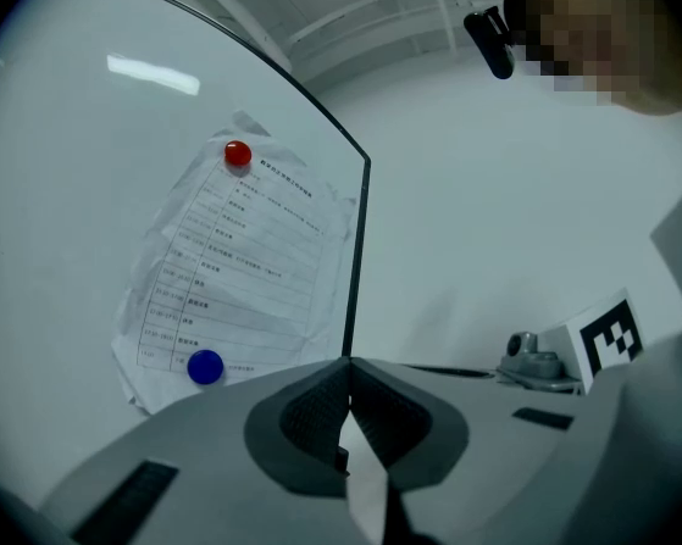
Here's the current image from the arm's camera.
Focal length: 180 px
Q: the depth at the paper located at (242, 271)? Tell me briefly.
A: The paper located at (242, 271) appears at a camera distance of 6.3 inches.
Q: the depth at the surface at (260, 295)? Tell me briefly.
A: The surface at (260, 295) appears at a camera distance of 6.7 inches.
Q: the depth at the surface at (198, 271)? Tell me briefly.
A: The surface at (198, 271) appears at a camera distance of 5.2 inches.
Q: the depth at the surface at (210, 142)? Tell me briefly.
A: The surface at (210, 142) appears at a camera distance of 5.4 inches.
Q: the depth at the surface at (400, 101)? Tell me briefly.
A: The surface at (400, 101) appears at a camera distance of 28.7 inches.
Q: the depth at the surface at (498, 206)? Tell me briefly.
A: The surface at (498, 206) appears at a camera distance of 14.7 inches.
